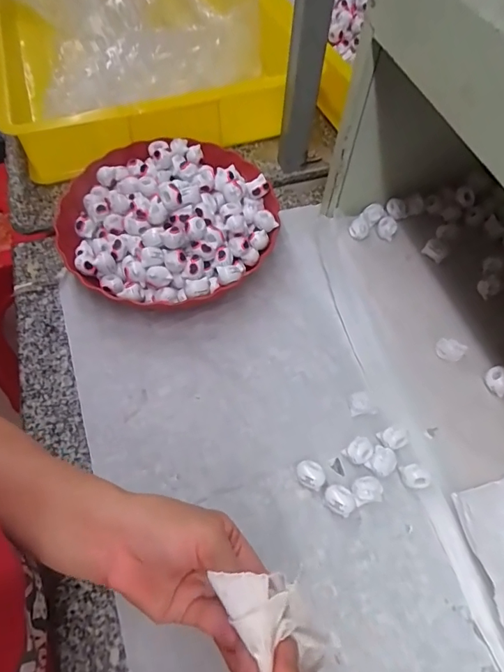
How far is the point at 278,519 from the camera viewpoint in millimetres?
393

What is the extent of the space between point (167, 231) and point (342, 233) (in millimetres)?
210

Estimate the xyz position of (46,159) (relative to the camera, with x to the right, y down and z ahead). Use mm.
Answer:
(-263, -226, 549)

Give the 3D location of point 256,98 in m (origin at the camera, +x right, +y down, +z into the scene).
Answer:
(0.004, -0.300, 0.559)

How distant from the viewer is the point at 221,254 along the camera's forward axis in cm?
46.7

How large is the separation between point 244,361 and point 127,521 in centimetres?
23.4

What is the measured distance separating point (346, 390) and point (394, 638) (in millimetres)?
202

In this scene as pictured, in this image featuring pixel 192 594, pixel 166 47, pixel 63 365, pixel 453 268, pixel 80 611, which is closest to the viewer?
pixel 192 594

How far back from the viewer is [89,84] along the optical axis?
60.5cm

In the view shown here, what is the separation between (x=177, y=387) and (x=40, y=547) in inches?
7.79

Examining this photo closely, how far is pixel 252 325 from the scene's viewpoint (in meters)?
0.486

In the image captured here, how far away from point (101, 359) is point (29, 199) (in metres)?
0.264

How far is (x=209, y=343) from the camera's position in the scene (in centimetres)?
47.5

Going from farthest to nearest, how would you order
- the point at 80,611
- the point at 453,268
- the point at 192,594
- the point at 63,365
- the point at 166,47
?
the point at 166,47 → the point at 453,268 → the point at 63,365 → the point at 80,611 → the point at 192,594

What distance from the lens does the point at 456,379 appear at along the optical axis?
445 millimetres

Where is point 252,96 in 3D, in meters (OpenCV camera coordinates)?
(0.000, -0.300, 0.554)

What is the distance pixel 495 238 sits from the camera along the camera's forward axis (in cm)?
53.5

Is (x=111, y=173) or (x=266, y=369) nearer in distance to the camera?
(x=266, y=369)

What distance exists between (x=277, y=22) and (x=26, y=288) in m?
0.516

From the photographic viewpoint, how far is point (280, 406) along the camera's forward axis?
0.445 m

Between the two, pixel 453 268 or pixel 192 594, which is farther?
pixel 453 268

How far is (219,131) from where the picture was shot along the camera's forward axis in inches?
23.44
